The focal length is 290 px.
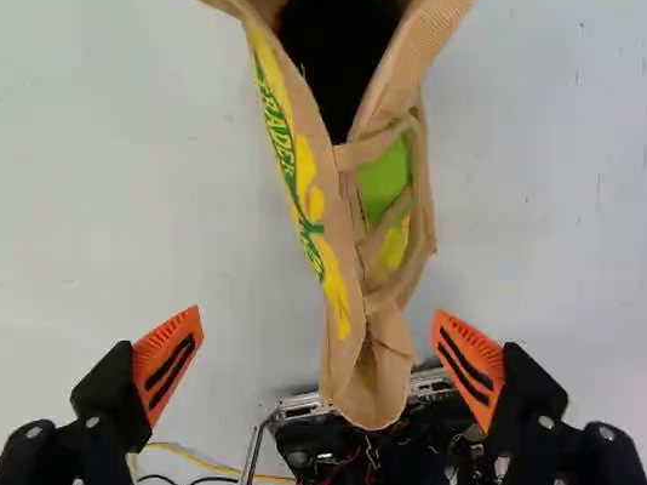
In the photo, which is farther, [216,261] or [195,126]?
[216,261]

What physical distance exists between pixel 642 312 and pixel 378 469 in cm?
64.8

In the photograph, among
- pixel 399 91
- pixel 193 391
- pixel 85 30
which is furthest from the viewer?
pixel 193 391

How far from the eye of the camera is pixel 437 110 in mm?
467

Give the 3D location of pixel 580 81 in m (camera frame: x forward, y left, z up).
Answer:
(0.450, -0.390, 0.243)

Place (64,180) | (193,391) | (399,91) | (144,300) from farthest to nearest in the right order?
1. (193,391)
2. (144,300)
3. (64,180)
4. (399,91)

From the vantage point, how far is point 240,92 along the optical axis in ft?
1.482

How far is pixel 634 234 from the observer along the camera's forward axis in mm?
546

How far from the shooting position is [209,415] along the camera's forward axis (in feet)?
2.569

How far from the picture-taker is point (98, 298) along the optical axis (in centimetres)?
63.5

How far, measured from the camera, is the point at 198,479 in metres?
0.912

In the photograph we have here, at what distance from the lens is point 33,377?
0.757 m

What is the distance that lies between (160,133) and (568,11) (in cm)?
63.5

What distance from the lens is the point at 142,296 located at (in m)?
0.627

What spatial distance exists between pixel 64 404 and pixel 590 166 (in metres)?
1.378

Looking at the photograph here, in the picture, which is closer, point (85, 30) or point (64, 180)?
point (85, 30)

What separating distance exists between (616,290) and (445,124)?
0.509 metres

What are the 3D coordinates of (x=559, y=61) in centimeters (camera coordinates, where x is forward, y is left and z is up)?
(44.0, -34.8, 26.7)

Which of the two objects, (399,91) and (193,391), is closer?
(399,91)

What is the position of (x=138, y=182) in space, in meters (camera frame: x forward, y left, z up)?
(0.517, 0.334, 0.108)

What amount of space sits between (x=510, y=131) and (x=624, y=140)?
0.192 m

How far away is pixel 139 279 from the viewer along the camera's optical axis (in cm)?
60.8

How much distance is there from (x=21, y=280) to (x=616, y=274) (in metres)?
1.266
